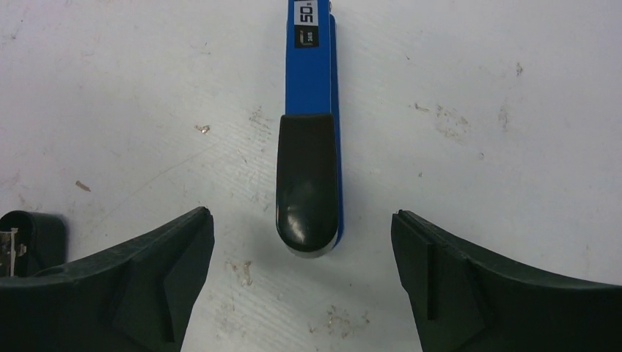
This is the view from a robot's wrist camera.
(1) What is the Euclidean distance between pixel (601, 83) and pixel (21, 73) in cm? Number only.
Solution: 38.9
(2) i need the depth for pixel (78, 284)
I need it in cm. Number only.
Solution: 6.2
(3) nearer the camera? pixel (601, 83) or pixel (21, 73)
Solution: pixel (601, 83)
